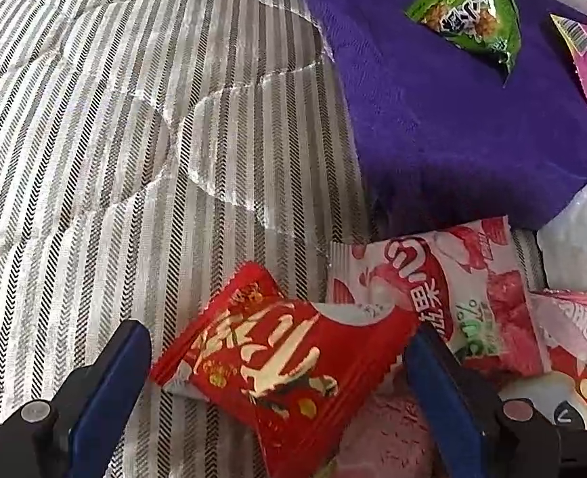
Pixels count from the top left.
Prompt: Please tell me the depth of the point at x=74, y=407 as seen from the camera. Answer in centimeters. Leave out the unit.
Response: 7.3

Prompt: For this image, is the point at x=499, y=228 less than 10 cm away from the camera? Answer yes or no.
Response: No.

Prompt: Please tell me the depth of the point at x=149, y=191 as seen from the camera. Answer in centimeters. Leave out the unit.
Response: 15.8

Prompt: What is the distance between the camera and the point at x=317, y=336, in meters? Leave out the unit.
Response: 0.106

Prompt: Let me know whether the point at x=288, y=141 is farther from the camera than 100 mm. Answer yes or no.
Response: Yes.

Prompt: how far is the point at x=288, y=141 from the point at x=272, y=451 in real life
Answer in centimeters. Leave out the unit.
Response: 13.0

